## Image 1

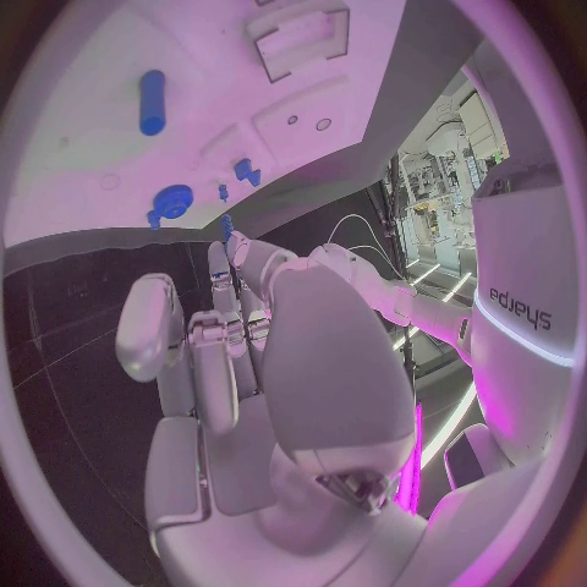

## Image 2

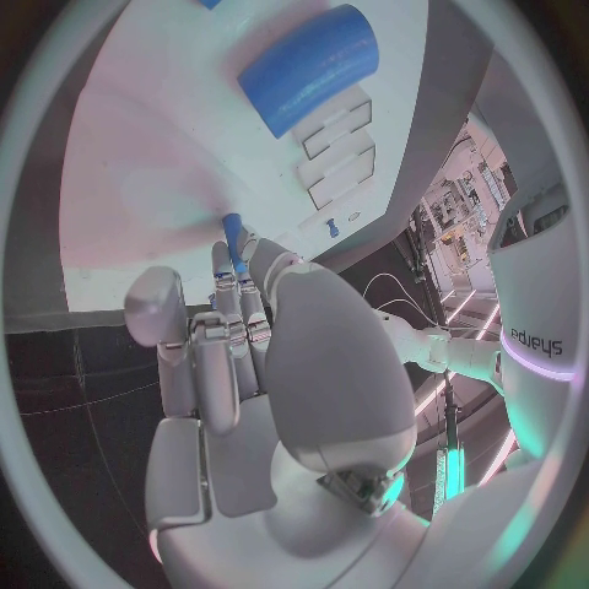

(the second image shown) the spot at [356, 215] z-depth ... 245mm
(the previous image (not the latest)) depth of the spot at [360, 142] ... 250mm
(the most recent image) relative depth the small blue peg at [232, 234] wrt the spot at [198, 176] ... 32mm
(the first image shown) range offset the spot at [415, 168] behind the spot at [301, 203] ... 1524mm
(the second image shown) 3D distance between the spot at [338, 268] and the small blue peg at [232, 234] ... 530mm
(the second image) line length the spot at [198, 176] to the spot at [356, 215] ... 234mm
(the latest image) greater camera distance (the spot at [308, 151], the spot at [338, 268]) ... The spot at [338, 268]
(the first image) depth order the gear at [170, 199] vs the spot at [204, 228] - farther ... The spot at [204, 228]
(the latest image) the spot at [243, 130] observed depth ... 80mm
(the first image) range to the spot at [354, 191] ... 598mm
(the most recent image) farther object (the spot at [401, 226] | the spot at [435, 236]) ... The spot at [435, 236]
